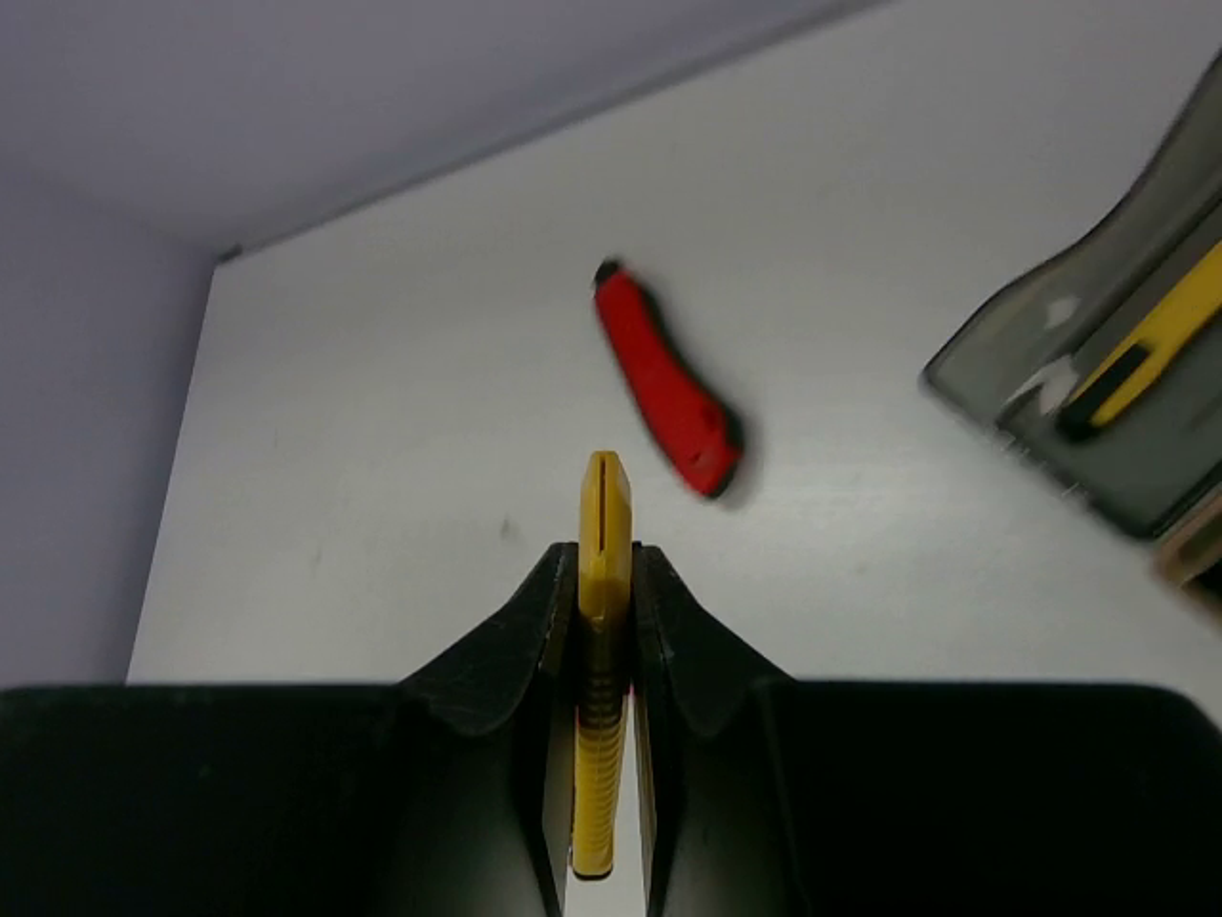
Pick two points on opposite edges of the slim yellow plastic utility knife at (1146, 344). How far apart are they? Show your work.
True size ≈ 1.6 cm
Edge pixels: (1133, 331), (1169, 365)
Apparent size = √((1169 - 1133)² + (365 - 331)²) = 50 px
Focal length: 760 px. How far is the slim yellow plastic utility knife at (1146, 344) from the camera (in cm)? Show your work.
Depth = focal length × true size / apparent size = 760 × 1.6 / 50 = 24.3 cm
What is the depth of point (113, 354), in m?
0.72
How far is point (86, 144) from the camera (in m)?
0.60
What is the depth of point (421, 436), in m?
0.50
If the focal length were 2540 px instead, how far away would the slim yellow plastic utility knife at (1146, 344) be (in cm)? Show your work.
Depth = focal length × true size / apparent size = 2540 × 1.6 / 50 = 81.3 cm
